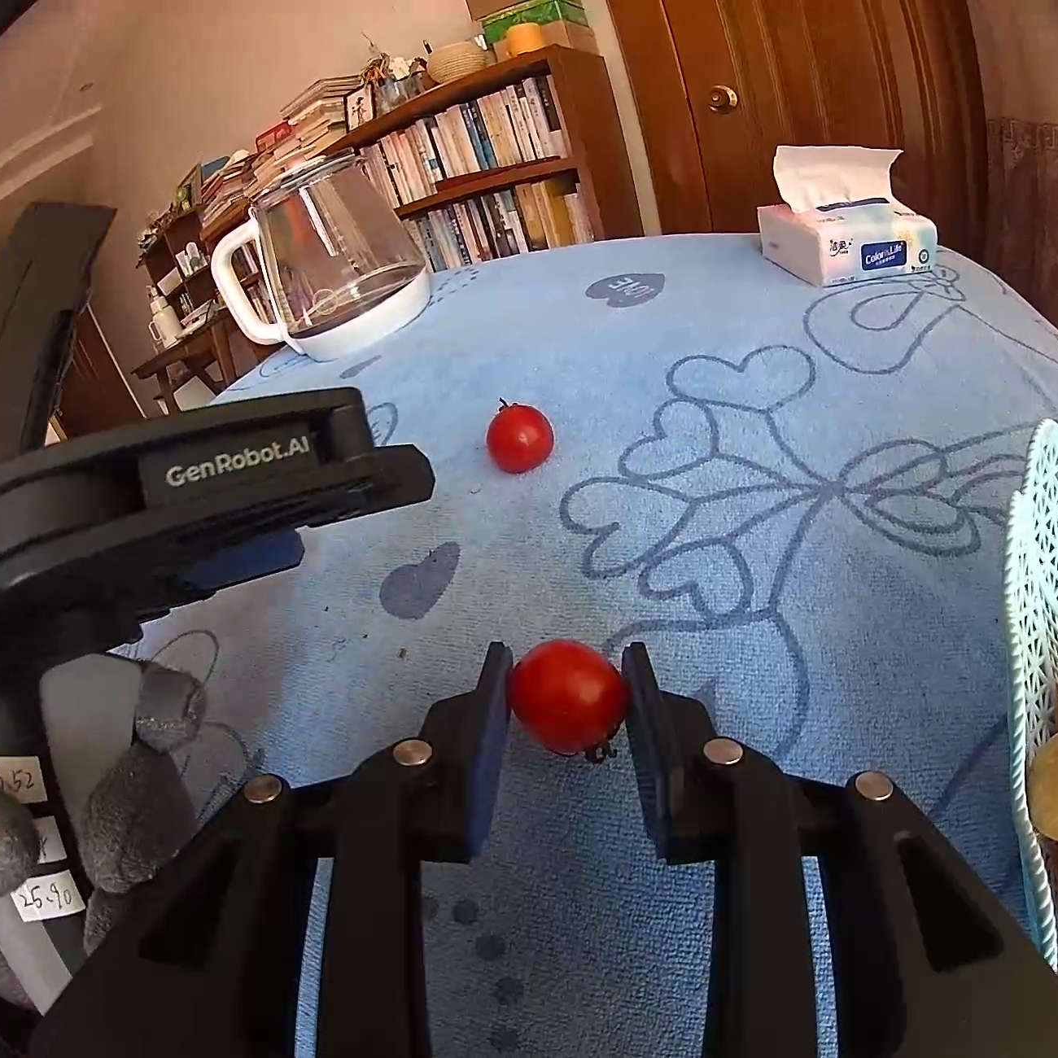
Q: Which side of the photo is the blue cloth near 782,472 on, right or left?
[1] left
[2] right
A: [2] right
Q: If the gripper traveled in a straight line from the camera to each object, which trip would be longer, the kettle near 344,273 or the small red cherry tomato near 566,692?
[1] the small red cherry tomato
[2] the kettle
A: [2] the kettle
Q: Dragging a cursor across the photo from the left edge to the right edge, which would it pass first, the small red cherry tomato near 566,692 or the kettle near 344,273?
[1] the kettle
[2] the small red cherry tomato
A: [1] the kettle
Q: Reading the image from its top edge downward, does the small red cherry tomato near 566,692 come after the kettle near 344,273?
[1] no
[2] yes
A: [2] yes
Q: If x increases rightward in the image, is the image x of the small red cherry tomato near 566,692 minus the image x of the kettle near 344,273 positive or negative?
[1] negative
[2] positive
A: [2] positive
